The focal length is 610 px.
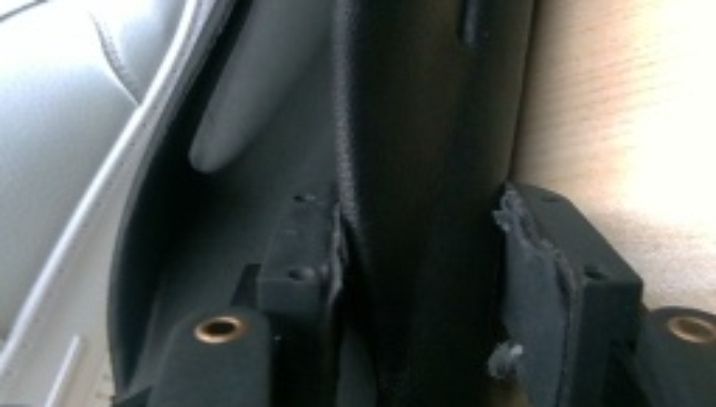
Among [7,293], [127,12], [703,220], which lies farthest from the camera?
[127,12]

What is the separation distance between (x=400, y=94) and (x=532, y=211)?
25mm

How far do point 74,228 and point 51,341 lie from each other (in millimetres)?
32

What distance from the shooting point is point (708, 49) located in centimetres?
11.2

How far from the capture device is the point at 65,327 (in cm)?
17.5

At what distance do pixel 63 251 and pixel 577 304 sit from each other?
0.154 metres

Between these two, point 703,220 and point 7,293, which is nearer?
point 703,220

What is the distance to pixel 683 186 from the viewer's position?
0.341 ft

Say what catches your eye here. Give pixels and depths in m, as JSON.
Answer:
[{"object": "sandal", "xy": [419, 65], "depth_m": 0.088}]

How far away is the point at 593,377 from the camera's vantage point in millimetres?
70

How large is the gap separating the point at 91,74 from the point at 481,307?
0.502 feet

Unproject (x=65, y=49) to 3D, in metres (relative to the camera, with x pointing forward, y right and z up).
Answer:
(0.189, -0.091, 0.048)

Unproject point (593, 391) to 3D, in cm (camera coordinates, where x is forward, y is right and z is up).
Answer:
(7.1, 2.7, -2.2)

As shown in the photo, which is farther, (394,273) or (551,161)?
(551,161)

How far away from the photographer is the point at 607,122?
119mm

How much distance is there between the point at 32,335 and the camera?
0.551 ft

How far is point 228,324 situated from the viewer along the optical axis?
2.79 inches

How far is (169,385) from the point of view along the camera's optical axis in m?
0.061
